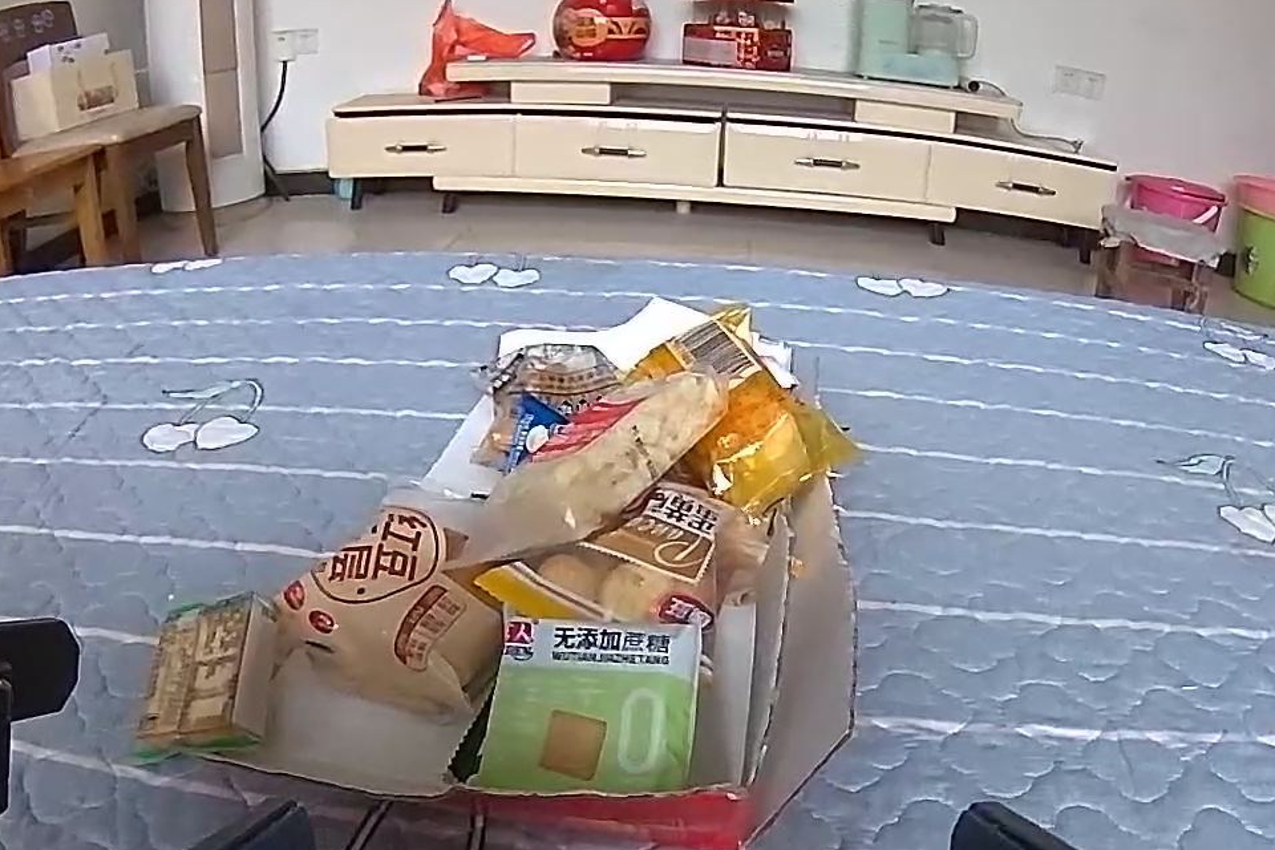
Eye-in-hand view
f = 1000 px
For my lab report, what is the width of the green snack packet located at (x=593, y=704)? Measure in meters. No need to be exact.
0.04 meters

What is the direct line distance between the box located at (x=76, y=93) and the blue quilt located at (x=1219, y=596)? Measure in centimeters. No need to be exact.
247 centimeters

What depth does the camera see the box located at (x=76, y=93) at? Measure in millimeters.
1869 millimeters

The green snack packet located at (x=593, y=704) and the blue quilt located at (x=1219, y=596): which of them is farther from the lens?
the blue quilt

